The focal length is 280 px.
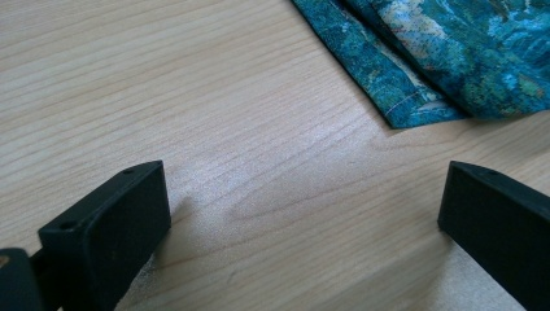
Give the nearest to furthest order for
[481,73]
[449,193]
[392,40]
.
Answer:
[449,193] < [481,73] < [392,40]

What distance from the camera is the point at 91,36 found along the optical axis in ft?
0.448

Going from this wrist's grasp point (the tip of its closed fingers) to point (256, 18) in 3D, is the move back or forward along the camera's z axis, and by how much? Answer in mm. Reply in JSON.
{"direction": "forward", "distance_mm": 29}

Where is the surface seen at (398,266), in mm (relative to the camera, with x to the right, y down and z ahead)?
(39, 35, 89)

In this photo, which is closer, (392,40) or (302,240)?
(302,240)

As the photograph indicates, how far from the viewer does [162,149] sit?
0.109 m

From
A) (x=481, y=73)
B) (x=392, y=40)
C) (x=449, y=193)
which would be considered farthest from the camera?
(x=392, y=40)

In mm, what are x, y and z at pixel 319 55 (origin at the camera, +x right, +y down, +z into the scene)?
(21, -47, 131)

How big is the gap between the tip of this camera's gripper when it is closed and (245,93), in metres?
0.041

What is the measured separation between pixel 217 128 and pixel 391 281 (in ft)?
0.268

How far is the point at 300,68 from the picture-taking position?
127 millimetres

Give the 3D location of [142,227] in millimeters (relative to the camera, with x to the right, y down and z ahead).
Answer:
(-34, 18, 71)

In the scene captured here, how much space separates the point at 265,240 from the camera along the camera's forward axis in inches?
3.67

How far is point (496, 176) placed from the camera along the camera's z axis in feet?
0.232

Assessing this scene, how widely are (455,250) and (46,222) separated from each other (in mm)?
138

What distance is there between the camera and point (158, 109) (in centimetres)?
11.7

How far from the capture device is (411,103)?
0.375ft

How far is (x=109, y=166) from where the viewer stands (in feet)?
0.346

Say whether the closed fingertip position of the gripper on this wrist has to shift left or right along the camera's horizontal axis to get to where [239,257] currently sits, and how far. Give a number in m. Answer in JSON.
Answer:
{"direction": "left", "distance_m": 0.021}

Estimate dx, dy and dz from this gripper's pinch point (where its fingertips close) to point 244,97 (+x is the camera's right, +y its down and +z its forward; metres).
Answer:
(-0.023, -0.032, 0.006)

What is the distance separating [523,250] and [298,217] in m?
0.058

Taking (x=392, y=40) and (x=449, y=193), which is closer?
(x=449, y=193)

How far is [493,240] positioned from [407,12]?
0.301 feet

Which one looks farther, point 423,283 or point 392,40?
point 392,40

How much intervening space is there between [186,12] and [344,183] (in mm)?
118

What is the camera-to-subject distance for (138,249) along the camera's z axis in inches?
2.74
